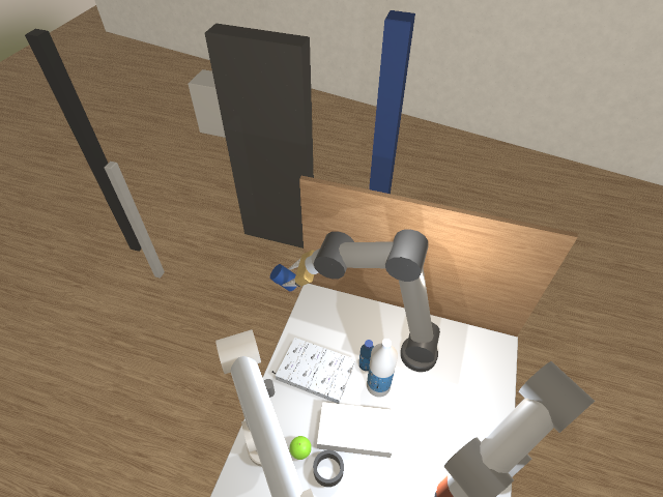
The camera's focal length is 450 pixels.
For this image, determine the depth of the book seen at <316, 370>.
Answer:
5 ft.
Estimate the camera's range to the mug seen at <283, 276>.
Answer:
5 ft.
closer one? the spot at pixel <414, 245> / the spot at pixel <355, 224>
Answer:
The spot at pixel <414, 245>.
